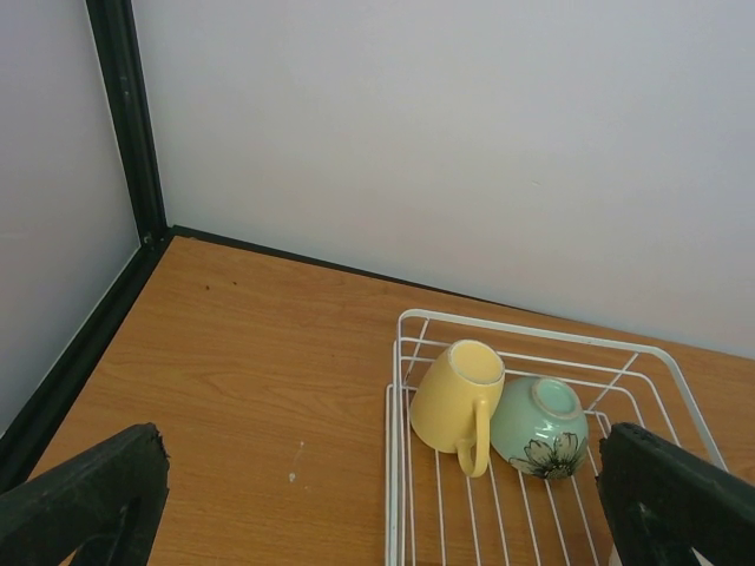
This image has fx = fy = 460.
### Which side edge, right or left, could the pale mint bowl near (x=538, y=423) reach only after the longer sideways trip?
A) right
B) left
B) left

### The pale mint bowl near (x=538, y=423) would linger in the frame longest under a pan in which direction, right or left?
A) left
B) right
B) right

